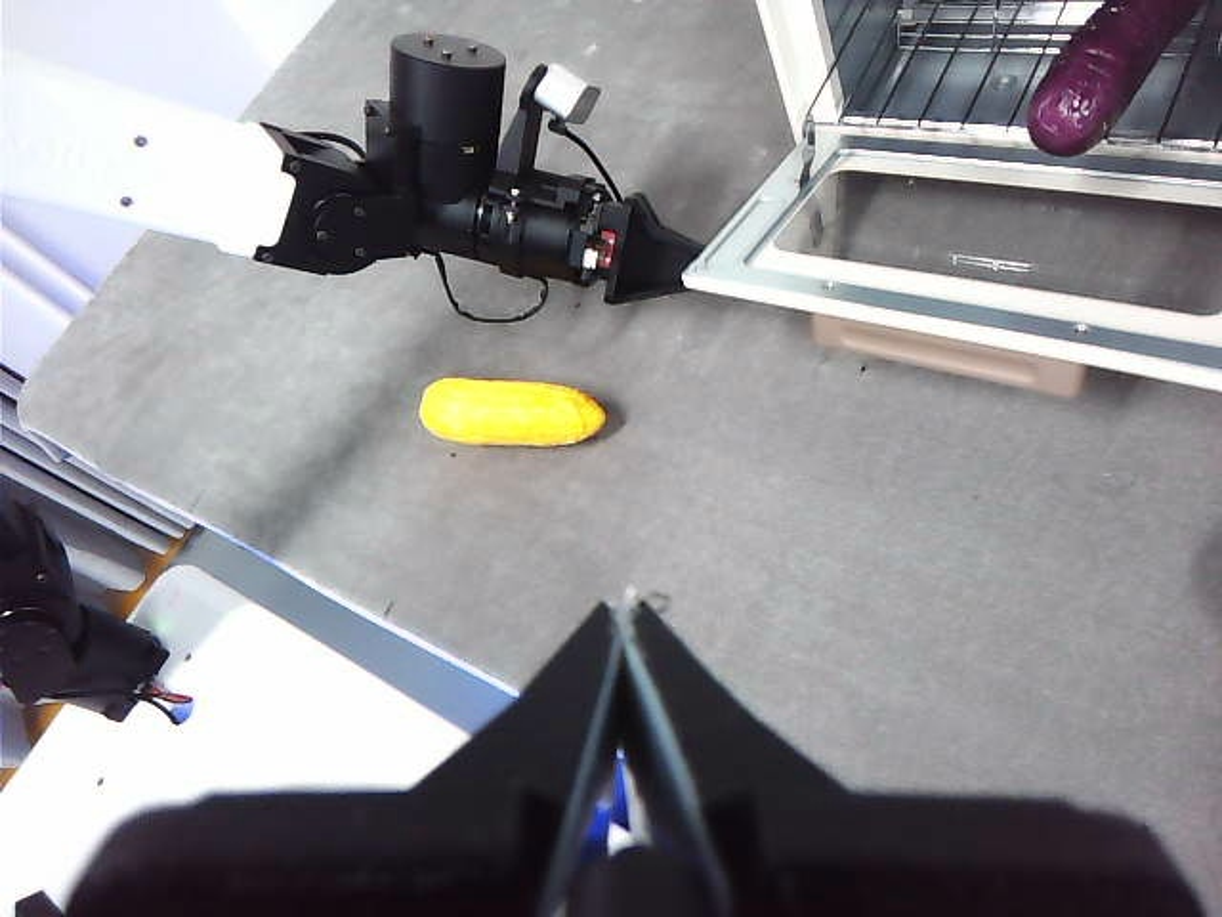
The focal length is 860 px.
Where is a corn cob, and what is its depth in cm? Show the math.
Position in the image: (512, 409)
Edges: (511, 445), (513, 380)
Apparent span = √((513 − 511)² + (445 − 380)²) = 65 px
Actual span ≈ 4.1 cm
Depth = focal length × actual span ÷ apparent span = 860 × 4.1 ÷ 65 = 54.2 cm
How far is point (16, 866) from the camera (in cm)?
55.1
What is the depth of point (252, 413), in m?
0.683
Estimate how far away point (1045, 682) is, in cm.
39.4
